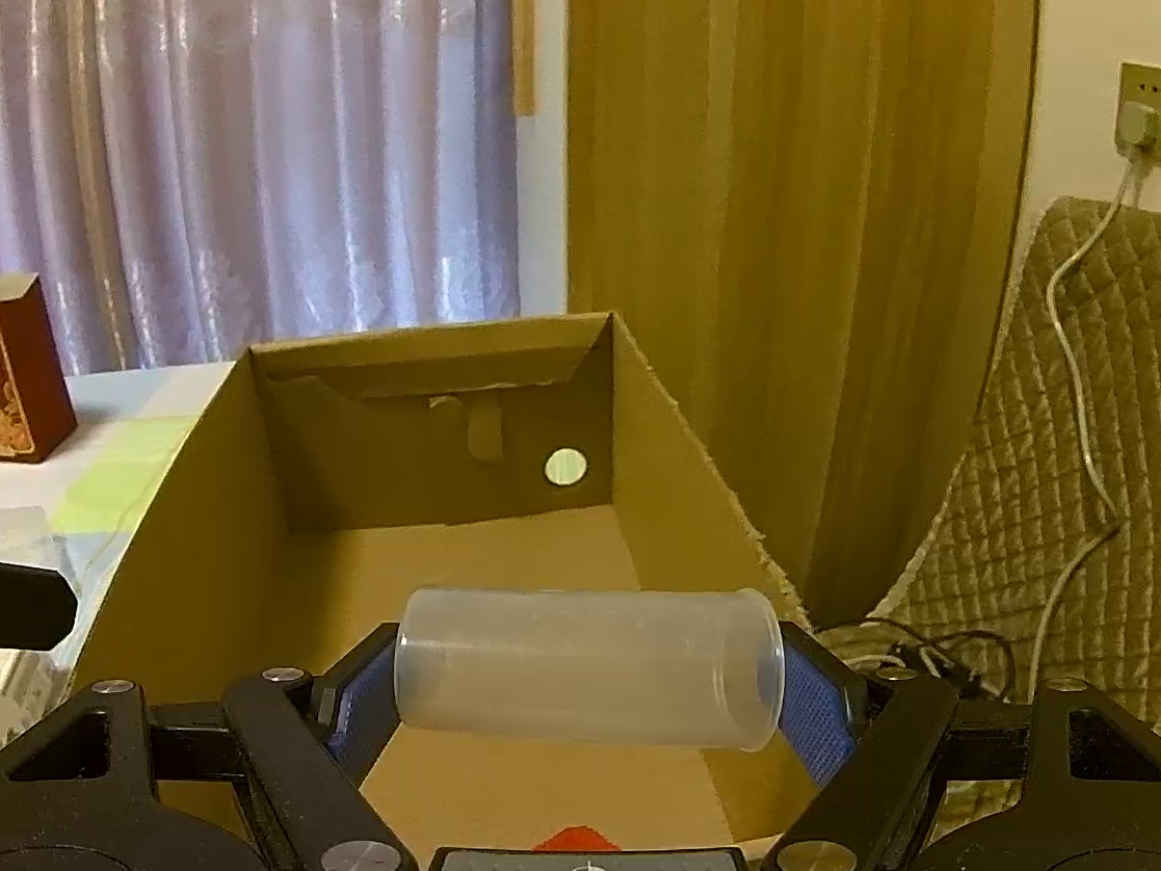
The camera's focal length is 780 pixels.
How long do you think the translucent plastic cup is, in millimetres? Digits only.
64
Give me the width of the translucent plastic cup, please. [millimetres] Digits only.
26
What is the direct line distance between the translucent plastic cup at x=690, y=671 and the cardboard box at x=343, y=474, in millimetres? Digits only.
366
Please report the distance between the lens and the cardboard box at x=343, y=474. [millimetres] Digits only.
451
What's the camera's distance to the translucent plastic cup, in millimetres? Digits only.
123
